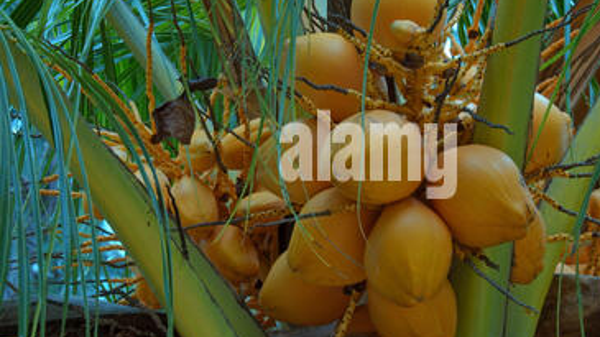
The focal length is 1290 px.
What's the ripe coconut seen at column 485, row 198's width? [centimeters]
18.7cm

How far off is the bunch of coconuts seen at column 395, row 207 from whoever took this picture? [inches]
94.4in

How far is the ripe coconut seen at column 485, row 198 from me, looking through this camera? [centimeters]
234.9cm

